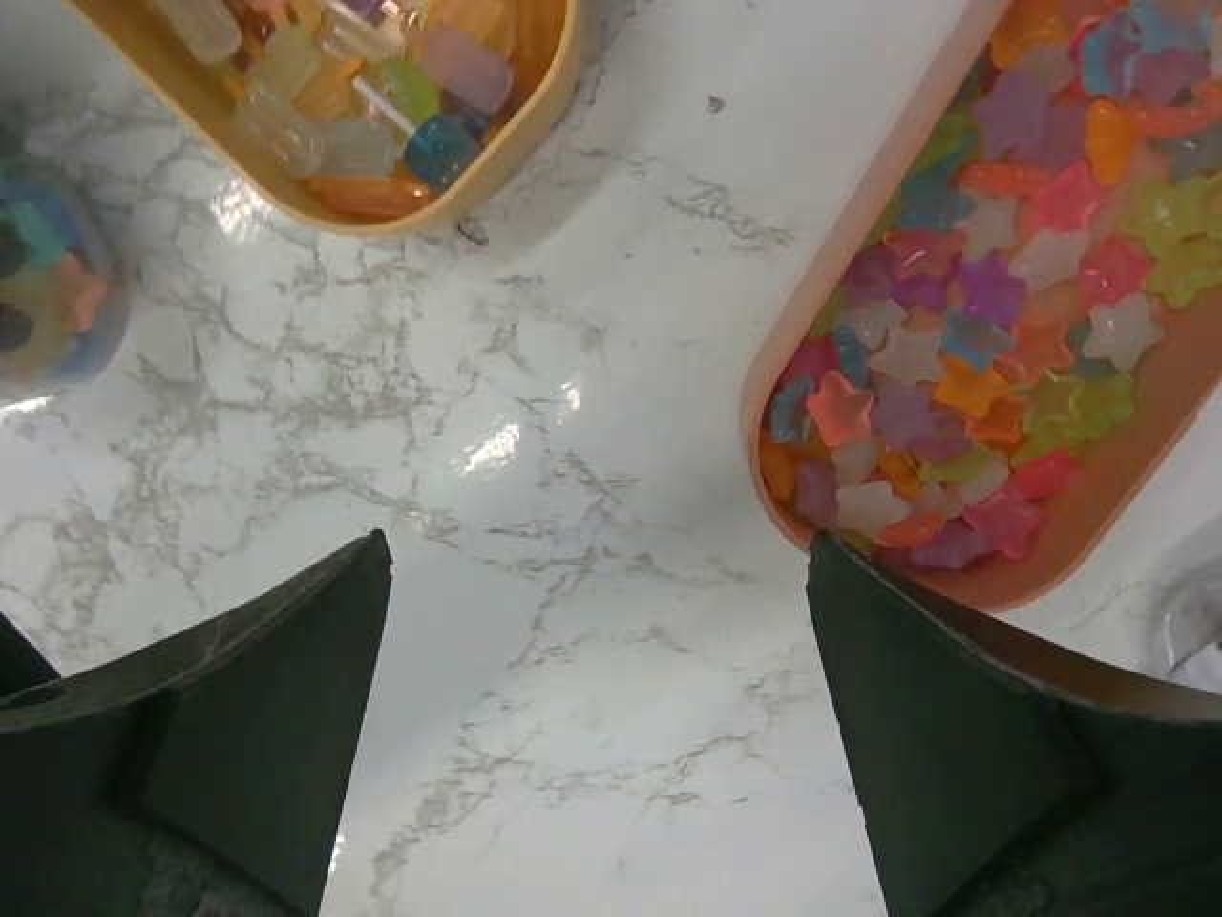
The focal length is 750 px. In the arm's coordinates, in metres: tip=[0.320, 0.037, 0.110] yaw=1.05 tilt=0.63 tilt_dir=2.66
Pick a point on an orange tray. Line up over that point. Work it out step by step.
Orange tray: at (1180, 371)
Going straight down, the gripper lands at: (609, 453)
Error right in the image ≈ 0.156 m
Error up in the image ≈ 0.031 m
Image right, in the arm's axes = (cos(yaw), sin(yaw)) = (cos(1.05), sin(1.05)) = (0.498, 0.867)
Image up, in the arm's axes = (-sin(yaw), cos(yaw)) = (-0.867, 0.498)
Move = error right × image right + error up × image up = 0.156 × (0.498, 0.867) + 0.031 × (-0.867, 0.498) = (0.051, 0.151) m
Target = tip + move = (0.320, 0.037) + (0.051, 0.151) = (0.371, 0.188) m
Distance to move = √(0.051² + 0.151²) = 0.159 m
Lined up already (within 0.02 m)? 0.159 ≥ 0.02, so no
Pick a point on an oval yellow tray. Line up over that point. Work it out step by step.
Oval yellow tray: at (193, 90)
Going straight down, the gripper lands at: (609, 453)
Error right in the image ≈ -0.110 m
Error up in the image ≈ 0.106 m
Image right, in the arm's axes = (cos(yaw), sin(yaw)) = (cos(1.05), sin(1.05)) = (0.498, 0.867)
Image up, in the arm's axes = (-sin(yaw), cos(yaw)) = (-0.867, 0.498)
Move = error right × image right + error up × image up = -0.110 × (0.498, 0.867) + 0.106 × (-0.867, 0.498) = (-0.147, -0.043) m
Target = tip + move = (0.320, 0.037) + (-0.147, -0.043) = (0.173, -0.006) m
Distance to move = √((-0.147)² + (-0.043)²) = 0.153 m
Lined up already (within 0.02 m)? 0.153 ≥ 0.02, so no
